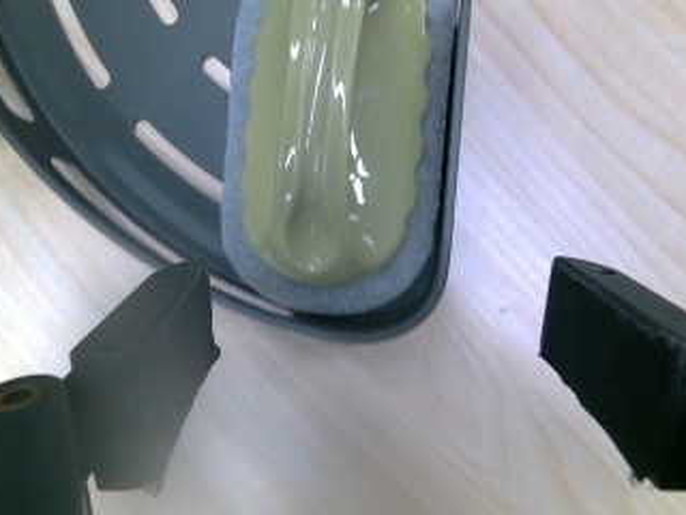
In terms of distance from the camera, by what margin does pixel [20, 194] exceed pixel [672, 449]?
14.1 cm

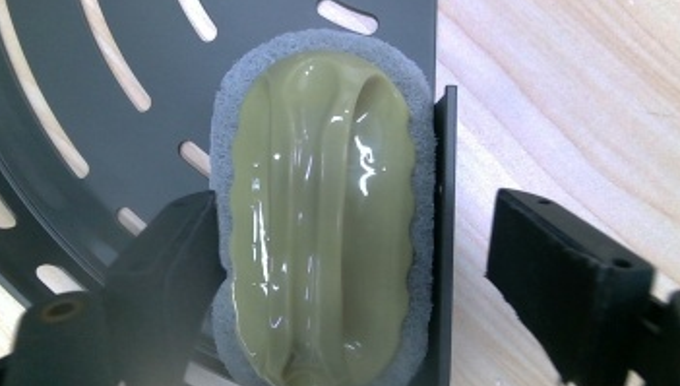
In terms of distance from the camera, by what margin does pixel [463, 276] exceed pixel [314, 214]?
5.4 cm

